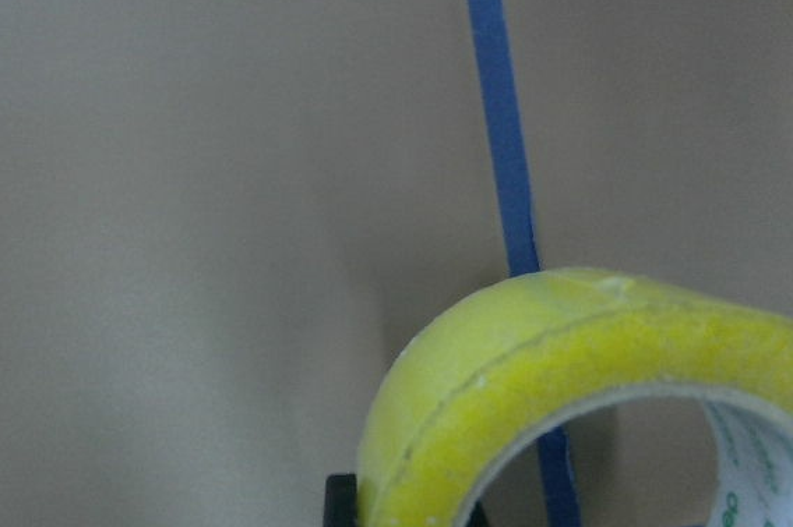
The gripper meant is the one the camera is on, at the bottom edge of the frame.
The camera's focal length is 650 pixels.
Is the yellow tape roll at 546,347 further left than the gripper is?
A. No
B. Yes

A. No

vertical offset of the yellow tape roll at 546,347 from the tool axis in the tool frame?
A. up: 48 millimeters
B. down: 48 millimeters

A. up: 48 millimeters

